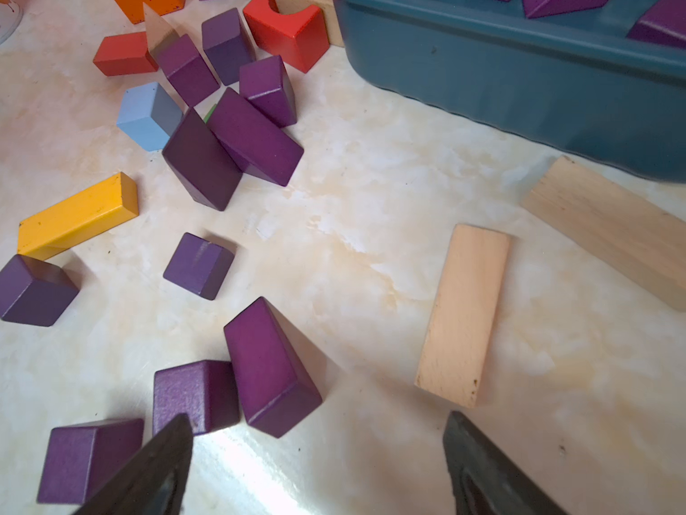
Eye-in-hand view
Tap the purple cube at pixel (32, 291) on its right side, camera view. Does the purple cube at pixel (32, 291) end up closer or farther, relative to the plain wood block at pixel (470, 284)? farther
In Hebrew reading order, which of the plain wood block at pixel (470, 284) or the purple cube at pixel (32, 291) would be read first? the plain wood block
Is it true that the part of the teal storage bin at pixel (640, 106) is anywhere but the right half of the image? no
